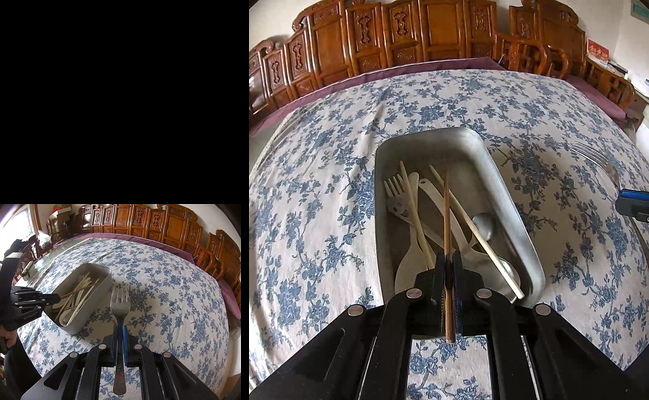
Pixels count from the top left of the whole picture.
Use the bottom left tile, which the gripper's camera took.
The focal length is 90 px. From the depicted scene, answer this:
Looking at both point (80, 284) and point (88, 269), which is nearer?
point (80, 284)

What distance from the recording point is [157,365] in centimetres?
6.4

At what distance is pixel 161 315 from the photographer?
22.9 cm

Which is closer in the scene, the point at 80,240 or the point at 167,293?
the point at 167,293

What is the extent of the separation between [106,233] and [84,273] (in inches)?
47.27

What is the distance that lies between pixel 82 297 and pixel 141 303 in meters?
0.166

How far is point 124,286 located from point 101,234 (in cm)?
128.2

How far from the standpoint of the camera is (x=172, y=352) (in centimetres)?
17.5

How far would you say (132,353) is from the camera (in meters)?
0.074

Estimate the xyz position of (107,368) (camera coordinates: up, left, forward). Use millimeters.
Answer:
(-132, 26, 164)

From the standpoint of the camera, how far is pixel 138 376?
15.3 cm

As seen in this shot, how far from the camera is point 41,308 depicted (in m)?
0.121

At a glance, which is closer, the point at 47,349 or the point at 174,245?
the point at 47,349

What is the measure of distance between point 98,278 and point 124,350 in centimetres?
27.0

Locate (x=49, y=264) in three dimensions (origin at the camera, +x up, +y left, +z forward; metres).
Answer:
(0.254, 0.435, 0.410)

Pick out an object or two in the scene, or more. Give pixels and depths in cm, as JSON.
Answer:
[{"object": "metal fork", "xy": [120, 307], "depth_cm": 12.3}, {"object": "tray", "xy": [99, 293], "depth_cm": 23.0}]

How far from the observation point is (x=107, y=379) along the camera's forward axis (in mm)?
149

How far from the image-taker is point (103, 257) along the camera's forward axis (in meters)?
0.391
